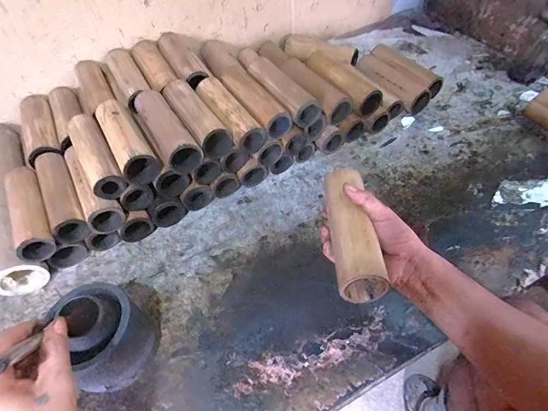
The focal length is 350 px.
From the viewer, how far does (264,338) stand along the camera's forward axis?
47.7 centimetres

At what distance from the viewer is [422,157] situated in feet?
2.20

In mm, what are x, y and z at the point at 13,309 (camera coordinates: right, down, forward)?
(-399, 159, 533)

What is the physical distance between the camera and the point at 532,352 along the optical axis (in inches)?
13.86

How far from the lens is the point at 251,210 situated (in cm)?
61.7

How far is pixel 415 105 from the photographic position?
2.396 feet

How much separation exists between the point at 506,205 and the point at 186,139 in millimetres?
540

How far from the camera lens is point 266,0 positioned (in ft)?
2.60

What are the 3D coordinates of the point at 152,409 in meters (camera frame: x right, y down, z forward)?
(-0.150, 0.251, 0.430)

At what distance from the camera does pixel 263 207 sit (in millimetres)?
620

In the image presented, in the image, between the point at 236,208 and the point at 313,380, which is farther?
the point at 236,208

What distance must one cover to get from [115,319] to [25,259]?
213 millimetres

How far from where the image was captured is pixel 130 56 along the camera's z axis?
0.71 meters

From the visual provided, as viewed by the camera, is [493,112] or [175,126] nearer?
[175,126]

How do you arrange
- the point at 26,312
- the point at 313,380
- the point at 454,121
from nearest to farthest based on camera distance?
the point at 313,380
the point at 26,312
the point at 454,121

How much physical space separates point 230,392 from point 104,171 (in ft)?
1.14

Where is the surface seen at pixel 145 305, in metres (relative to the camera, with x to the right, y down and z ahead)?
(-0.190, 0.148, 0.515)

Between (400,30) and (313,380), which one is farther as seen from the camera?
(400,30)

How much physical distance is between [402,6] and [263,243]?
2.996 ft

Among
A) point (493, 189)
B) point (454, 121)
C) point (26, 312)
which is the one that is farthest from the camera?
point (454, 121)

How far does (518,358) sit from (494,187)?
0.34 meters

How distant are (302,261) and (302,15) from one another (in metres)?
0.64

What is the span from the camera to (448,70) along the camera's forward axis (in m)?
0.82
